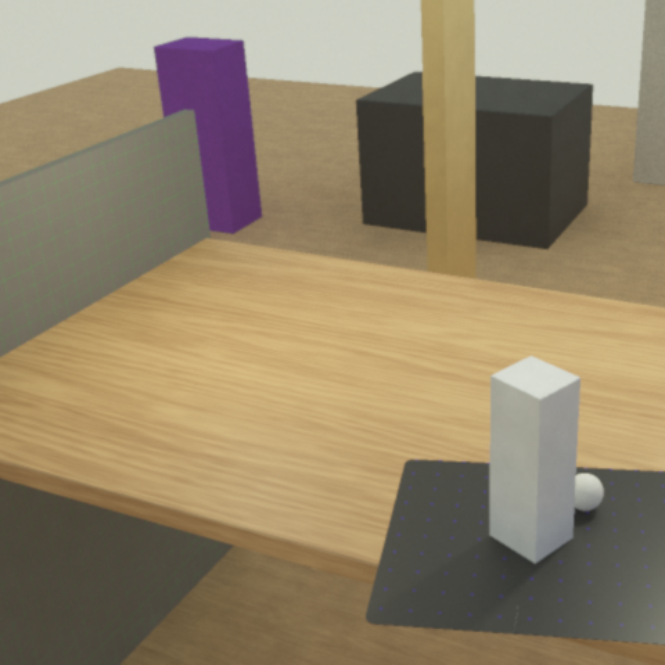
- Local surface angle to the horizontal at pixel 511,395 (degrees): 89
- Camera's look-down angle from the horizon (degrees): 26
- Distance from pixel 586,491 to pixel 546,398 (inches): 7
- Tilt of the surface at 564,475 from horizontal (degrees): 90
